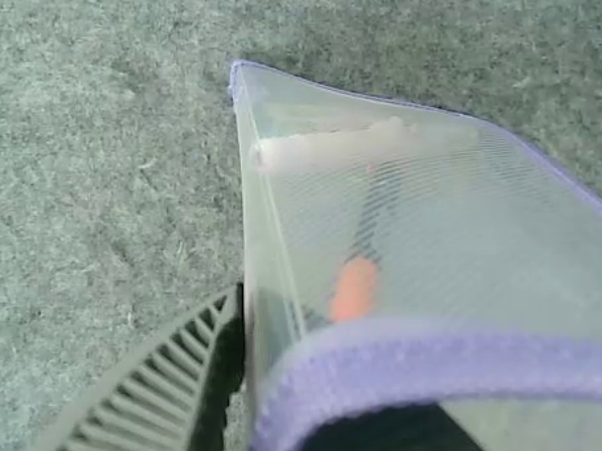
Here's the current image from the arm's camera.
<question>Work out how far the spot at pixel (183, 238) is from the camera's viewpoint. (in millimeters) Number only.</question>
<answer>274</answer>
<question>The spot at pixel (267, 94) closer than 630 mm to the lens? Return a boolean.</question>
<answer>True</answer>
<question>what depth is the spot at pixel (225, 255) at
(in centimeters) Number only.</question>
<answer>27.6</answer>
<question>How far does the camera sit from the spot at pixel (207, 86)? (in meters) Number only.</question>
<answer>0.271</answer>
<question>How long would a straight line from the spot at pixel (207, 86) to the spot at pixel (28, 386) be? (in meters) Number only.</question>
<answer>0.157</answer>
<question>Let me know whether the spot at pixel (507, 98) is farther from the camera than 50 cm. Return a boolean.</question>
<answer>False</answer>
